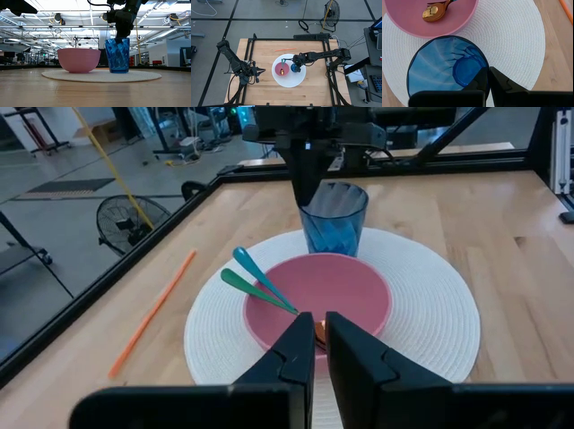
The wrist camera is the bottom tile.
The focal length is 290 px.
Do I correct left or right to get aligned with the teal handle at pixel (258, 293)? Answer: left
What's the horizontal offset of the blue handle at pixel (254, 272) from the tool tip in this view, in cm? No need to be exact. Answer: 5 left
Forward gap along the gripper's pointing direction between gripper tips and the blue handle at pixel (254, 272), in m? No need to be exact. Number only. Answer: 0.21
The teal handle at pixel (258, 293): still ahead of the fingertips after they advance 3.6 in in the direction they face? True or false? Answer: true
